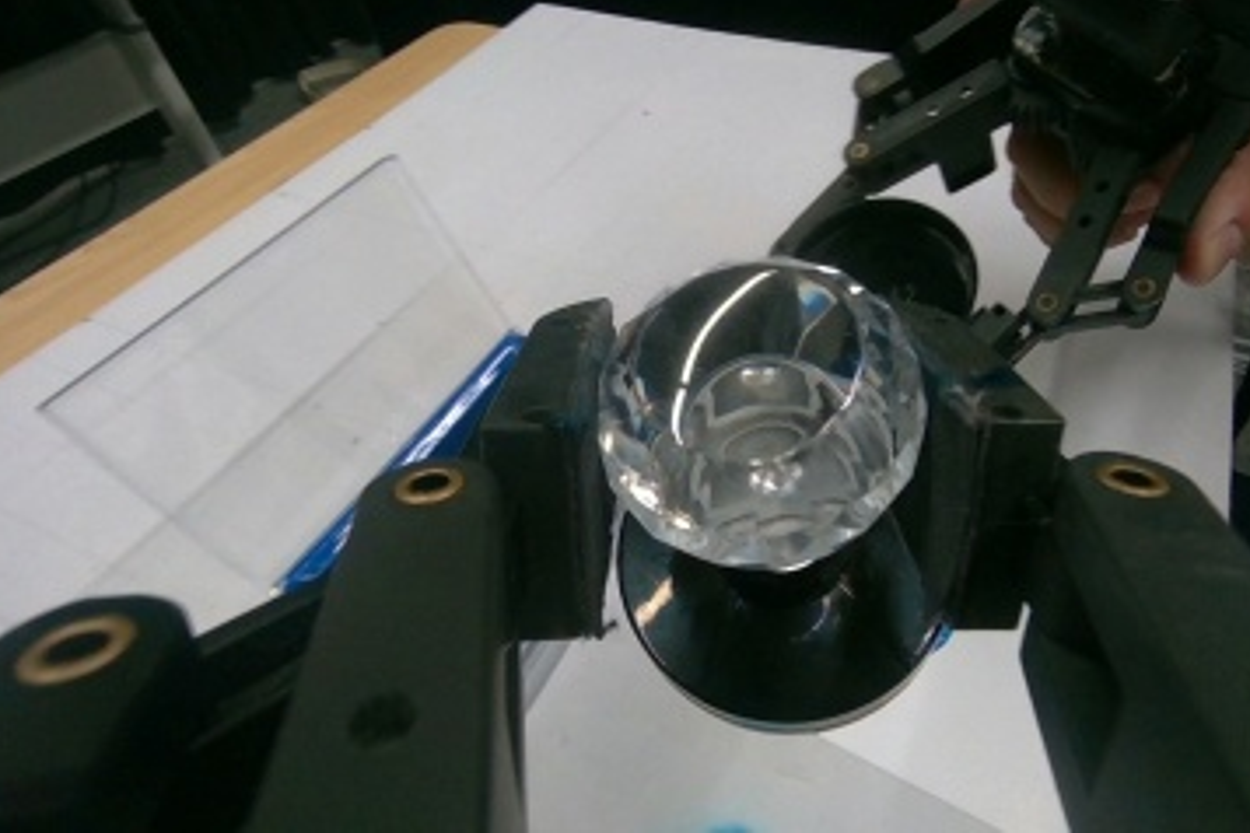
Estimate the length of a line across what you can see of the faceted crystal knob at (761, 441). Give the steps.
True size ~ 4.0 cm
Edges: (761, 264), (761, 568)
Size in pixels = 568 - 264 = 304 px
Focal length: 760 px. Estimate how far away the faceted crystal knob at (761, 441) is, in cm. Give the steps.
Depth = focal length * true size / size in pixels = 760 * 4.0 / 304 = 10.0 cm
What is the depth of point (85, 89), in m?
1.43
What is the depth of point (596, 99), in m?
0.49
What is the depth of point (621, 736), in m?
0.22
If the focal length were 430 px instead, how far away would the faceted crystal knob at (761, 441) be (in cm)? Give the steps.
Depth = focal length * true size / size in pixels = 430 * 4.0 / 304 = 5.7 cm
